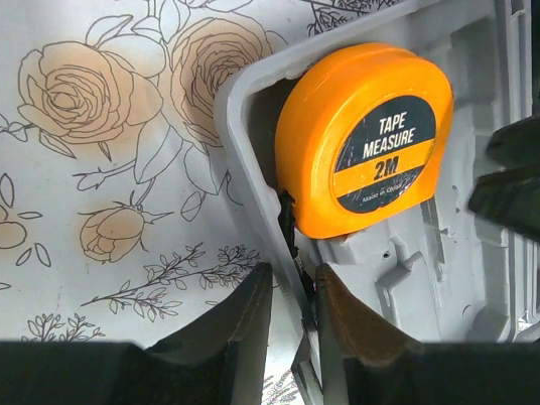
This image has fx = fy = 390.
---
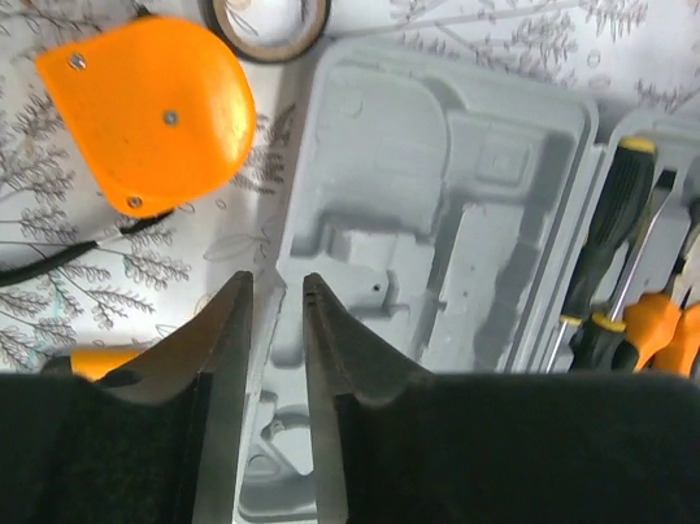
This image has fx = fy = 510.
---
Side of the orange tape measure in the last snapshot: left.
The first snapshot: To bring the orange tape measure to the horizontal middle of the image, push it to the left.
